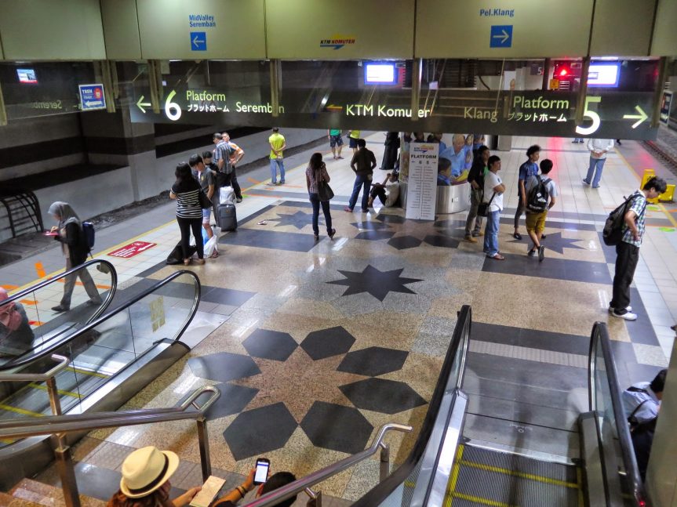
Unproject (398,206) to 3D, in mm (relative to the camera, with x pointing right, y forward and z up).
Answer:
(1354, 12508, 1055)

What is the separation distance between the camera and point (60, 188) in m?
11.5

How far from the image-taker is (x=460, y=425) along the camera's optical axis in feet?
15.6

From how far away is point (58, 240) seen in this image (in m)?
7.25

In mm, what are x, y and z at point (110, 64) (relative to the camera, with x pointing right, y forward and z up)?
(-2515, 6148, 2083)

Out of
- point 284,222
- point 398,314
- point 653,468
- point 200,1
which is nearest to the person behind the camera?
point 653,468

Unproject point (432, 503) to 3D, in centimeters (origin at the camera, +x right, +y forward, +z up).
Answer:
(65, 388, -174)

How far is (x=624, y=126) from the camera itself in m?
4.87

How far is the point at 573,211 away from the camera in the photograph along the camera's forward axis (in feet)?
39.8

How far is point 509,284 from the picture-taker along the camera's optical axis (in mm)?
8227

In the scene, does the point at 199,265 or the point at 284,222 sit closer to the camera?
the point at 199,265

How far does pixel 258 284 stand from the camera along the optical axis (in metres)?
8.41

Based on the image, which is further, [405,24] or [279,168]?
[279,168]

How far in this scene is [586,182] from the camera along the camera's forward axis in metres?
14.8

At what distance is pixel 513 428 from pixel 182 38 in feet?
16.2

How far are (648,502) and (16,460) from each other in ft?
14.3

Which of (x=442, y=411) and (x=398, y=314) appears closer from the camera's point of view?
(x=442, y=411)

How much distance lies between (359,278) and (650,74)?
4.86m

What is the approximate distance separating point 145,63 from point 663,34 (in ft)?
16.3

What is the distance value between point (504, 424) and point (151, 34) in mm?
5179

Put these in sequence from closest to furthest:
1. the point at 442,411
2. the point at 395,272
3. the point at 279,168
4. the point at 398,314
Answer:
the point at 442,411
the point at 398,314
the point at 395,272
the point at 279,168

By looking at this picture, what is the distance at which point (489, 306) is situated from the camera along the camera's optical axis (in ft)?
24.7

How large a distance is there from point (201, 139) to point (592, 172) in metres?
11.1
